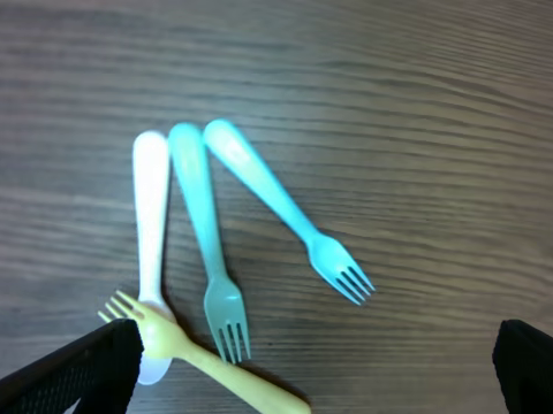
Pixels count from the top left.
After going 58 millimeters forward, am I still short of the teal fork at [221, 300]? yes
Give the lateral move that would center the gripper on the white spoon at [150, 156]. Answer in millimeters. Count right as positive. -103
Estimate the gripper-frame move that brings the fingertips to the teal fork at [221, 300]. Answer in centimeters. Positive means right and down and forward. -6.0, 8.8, 12.5
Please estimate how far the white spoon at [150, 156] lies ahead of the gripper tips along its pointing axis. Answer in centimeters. 15.5
